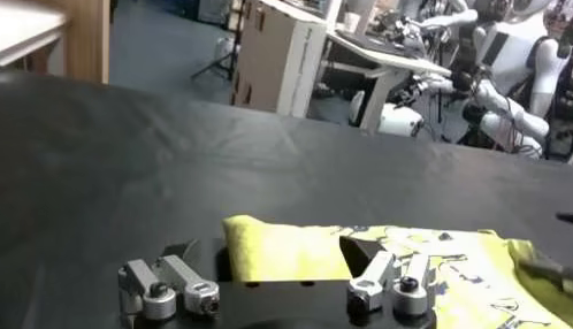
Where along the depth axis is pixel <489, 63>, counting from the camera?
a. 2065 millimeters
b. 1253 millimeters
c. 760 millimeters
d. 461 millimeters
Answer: a. 2065 millimeters
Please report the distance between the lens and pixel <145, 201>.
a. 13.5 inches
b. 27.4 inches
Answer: a. 13.5 inches
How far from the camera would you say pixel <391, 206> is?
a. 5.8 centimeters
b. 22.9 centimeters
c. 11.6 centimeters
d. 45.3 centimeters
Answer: d. 45.3 centimeters
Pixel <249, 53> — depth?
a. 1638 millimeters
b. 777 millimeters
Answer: a. 1638 millimeters
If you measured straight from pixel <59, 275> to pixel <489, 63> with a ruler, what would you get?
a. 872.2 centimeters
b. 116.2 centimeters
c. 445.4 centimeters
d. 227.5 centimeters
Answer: d. 227.5 centimeters
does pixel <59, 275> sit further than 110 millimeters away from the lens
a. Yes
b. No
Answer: a. Yes
